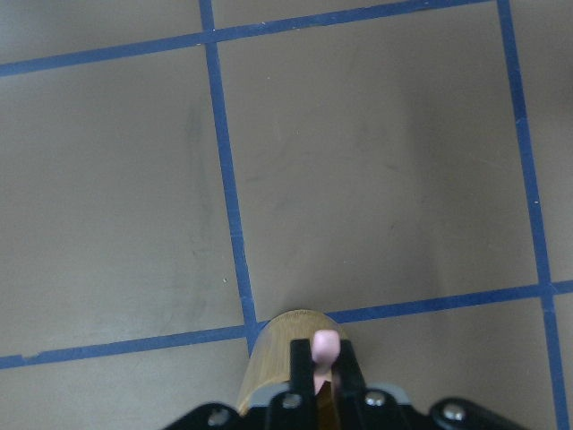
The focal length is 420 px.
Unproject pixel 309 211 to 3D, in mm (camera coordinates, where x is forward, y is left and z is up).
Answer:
(333, -17, 3)

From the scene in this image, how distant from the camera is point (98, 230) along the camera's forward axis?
1.108 feet

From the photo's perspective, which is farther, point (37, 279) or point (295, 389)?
point (37, 279)

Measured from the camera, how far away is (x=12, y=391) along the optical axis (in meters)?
0.342

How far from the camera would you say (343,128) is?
33.2 cm

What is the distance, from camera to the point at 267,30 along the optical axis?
1.092 feet

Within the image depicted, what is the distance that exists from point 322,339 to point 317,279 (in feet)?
0.617

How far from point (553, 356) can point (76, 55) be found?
453 millimetres

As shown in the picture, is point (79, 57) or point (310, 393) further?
point (79, 57)

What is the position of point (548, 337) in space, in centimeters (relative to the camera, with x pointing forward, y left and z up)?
(33.0, -20.7, -9.7)

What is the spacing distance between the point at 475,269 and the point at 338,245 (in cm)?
11.0

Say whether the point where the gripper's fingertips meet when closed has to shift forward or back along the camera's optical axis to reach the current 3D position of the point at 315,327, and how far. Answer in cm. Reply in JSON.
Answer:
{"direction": "forward", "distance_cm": 12.9}

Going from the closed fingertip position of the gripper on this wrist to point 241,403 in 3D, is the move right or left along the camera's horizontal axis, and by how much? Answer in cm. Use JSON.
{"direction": "left", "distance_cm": 3.6}

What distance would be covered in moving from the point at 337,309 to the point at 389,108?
0.542 feet

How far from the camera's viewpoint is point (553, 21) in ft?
1.073

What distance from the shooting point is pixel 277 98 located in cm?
33.3

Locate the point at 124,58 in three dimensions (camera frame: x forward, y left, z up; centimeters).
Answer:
(33.6, 13.3, 12.6)

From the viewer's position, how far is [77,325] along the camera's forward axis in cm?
33.9

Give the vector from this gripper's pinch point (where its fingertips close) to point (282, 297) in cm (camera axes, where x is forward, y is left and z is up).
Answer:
(17.5, 1.7, -0.9)

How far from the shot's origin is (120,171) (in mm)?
337

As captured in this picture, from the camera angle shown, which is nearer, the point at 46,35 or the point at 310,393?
the point at 310,393

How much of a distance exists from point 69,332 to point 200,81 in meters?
0.231

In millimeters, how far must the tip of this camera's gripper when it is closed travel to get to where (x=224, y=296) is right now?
187

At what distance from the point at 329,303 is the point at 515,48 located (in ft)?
0.820

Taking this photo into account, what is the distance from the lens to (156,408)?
33.9 centimetres
